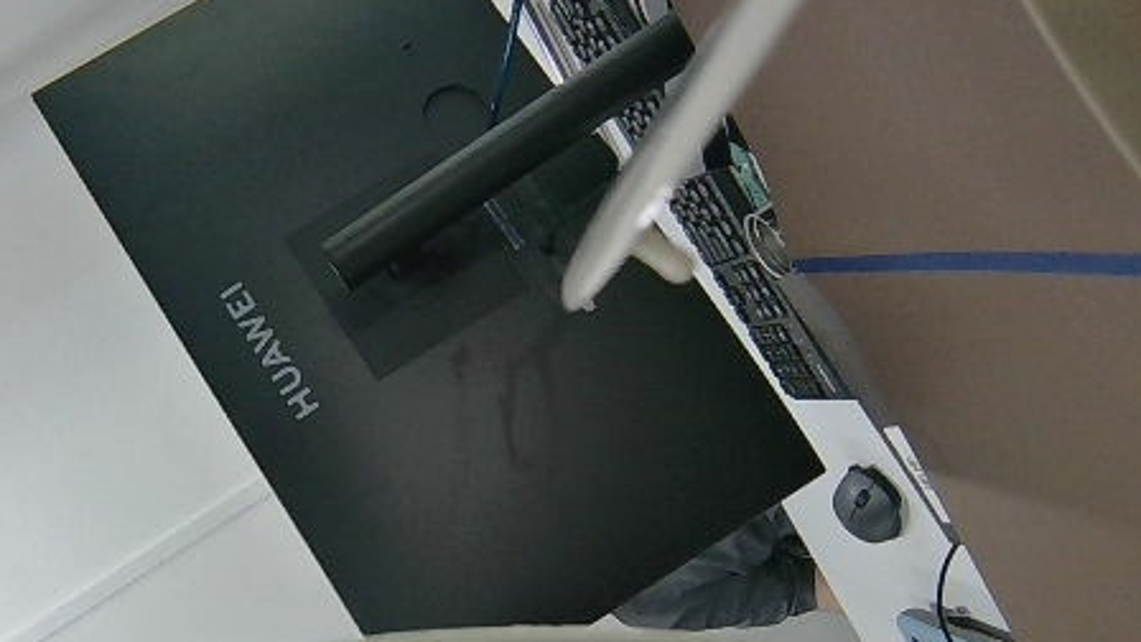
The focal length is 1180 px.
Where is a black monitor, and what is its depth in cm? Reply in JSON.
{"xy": [487, 457], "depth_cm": 77.1}
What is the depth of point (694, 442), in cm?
77.2
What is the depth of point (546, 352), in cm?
78.3
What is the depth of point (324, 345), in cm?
79.0
